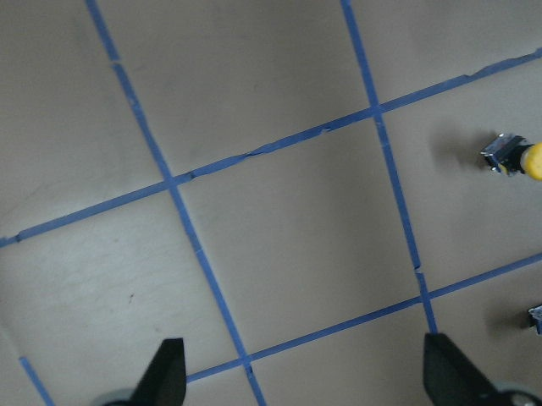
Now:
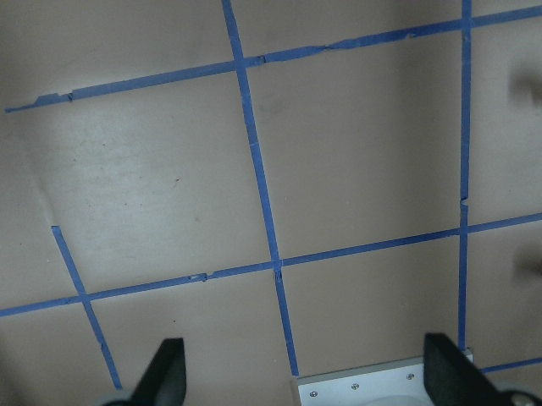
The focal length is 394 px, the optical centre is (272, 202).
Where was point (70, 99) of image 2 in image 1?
[18, 240]
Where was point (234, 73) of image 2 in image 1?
[166, 191]
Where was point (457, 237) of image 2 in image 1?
[421, 304]
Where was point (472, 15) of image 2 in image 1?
[380, 102]
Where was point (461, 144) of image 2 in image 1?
[400, 217]
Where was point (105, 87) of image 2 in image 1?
[48, 224]
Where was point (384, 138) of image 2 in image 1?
[323, 224]
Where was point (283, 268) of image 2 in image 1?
[252, 363]
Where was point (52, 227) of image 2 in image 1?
[20, 359]
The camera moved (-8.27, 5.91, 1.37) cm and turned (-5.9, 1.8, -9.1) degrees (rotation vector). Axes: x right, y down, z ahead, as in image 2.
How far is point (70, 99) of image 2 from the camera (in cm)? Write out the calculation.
In image 1: (18, 240)
Lens distortion: small
Corrected for the turn = (18, 240) rotated by (5.9, -1.8, 9.1) degrees = (0, 157)
Parallax in x = 0 − 70 = -70 px
Pixels from centre = 0 − 272 = -272 px
Depth = (focal length × move right − pixels from centre × move ahead) / parallax = (394 × (-8.27) − (-272) × 1.37) / (-70) = (-3258.38 − (-372.64)) / (-70) = -2885.74 / (-70) = 41.2 cm
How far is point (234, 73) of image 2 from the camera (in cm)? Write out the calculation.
In image 1: (166, 191)
Lens distortion: small
Corrected for the turn = (166, 191) rotated by (5.9, -1.8, 9.1) degrees = (158, 132)
Parallax in x = 158 − 234 = -76 px
Pixels from centre = 158 − 272 = -114 px
Depth = (focal length × move right − pixels from centre × move ahead) / parallax = (394 × (-8.27) − (-114) × 1.37) / (-76) = (-3258.38 − (-156.18)) / (-76) = -3102.2 / (-76) = 40.8 cm
